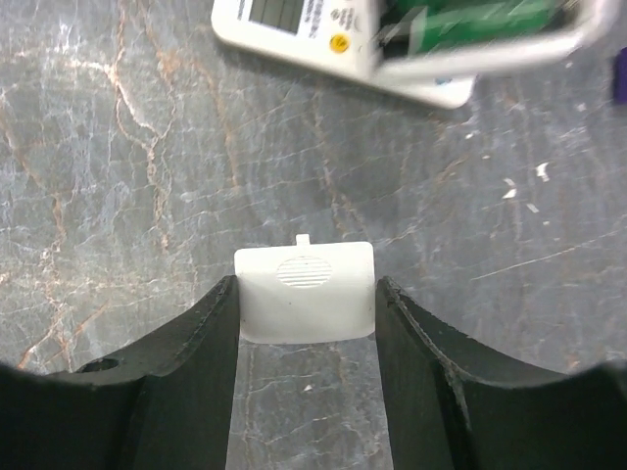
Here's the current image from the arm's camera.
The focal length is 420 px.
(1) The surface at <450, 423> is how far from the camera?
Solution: ~6.4 cm
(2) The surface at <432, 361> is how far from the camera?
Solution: ~7.7 cm
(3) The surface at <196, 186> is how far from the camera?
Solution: ~21.1 cm
